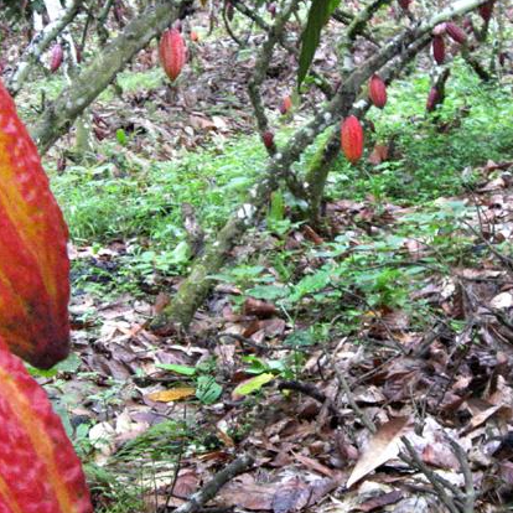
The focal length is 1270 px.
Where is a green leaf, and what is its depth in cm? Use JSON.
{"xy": [326, 4], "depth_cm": 176.7}
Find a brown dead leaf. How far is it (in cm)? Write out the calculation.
Location: (378, 449)
Edges: (348, 487), (404, 418)
Size in the image = √((404 − 348)² + (487 − 418)²) = 89 px
Real size ≈ 18.9 cm
Distance from the camera = focal length × real size / size in the image = 1270 × 18.9 / 89 = 269.7 cm
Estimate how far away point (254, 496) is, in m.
2.692
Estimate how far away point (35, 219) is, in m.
1.244
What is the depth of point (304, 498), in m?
2.677
